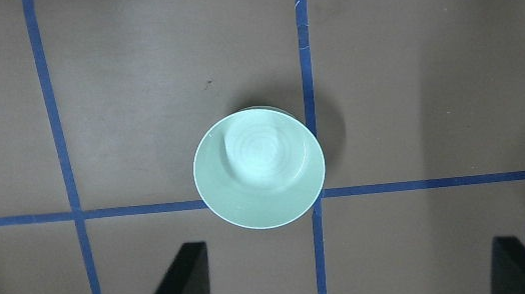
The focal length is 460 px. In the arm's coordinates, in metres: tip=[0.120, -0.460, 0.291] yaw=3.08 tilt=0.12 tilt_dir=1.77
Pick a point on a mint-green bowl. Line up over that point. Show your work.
Mint-green bowl: at (257, 168)
Going straight down, the gripper lands at: (316, 80)
Offset right in the image ~ -0.060 m
Offset up in the image ~ -0.089 m
Image right, in the arm's axes = (cos(yaw), sin(yaw)) = (cos(3.08), sin(3.08)) = (-0.998, 0.062)
Image up, in the arm's axes = (-sin(yaw), cos(yaw)) = (-0.062, -0.998)
Move = offset right * image right + offset up * image up = -0.060 * (-0.998, 0.062) + (-0.089) * (-0.062, -0.998) = (0.065, 0.085) m
Goal = tip + move = (0.120, -0.460) + (0.065, 0.085) = (0.185, -0.375) m
Length of the move = sqrt(0.065**2 + 0.085**2) = 0.107 m
Lined up before moving (within 0.02 m)? 0.107 >= 0.02, so no
